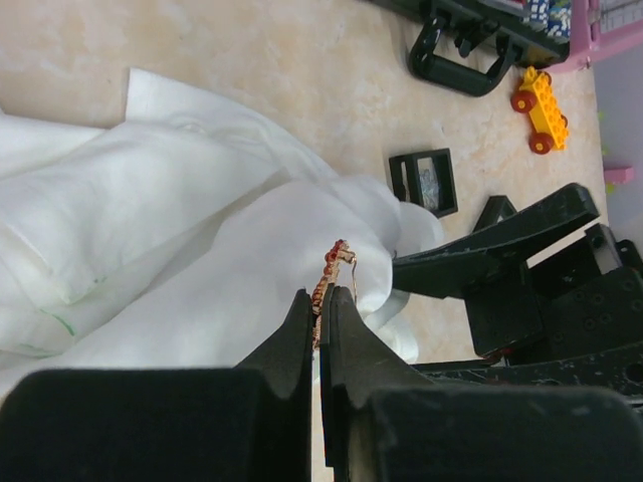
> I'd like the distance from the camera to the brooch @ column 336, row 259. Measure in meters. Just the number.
0.156
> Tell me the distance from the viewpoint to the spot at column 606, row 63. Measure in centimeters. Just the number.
71.1
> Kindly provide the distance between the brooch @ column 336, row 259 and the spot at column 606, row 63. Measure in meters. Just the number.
0.787
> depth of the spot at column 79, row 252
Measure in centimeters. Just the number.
24.8
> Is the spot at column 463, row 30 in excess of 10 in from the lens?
Yes
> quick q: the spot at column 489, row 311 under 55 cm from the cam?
Yes
